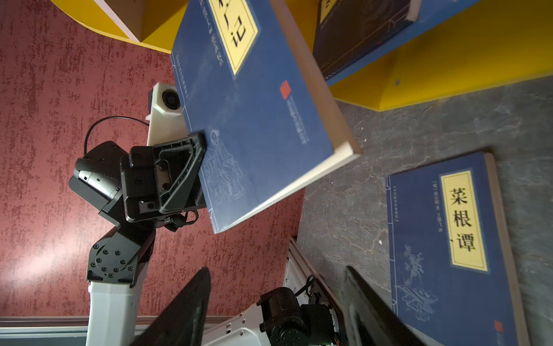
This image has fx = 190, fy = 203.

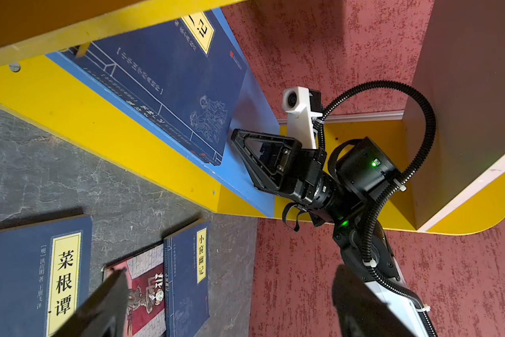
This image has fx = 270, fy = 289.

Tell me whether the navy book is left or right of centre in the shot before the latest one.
Right
